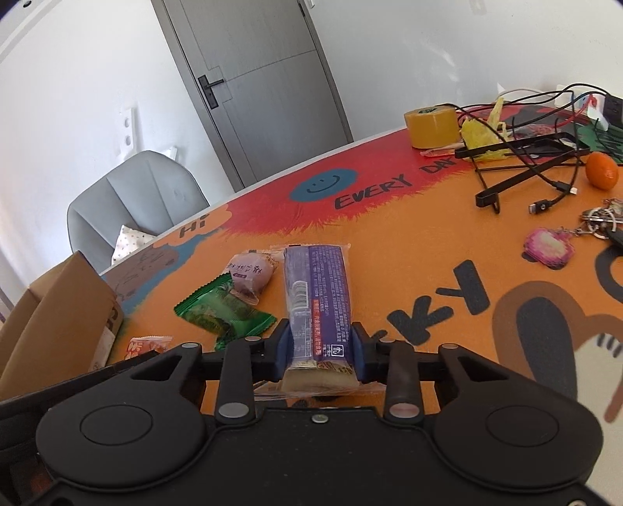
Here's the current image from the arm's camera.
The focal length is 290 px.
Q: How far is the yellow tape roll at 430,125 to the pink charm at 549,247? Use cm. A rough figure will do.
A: 25
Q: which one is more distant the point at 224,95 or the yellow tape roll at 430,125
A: point at 224,95
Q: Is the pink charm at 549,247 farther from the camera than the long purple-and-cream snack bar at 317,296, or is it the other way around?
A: pink charm
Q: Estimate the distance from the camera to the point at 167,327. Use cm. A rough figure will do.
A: 25
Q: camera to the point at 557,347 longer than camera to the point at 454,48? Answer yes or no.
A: No
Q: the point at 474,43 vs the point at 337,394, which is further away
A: point at 474,43
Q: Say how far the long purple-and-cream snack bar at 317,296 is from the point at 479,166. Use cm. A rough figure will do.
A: 27
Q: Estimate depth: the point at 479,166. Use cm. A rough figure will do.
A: 29
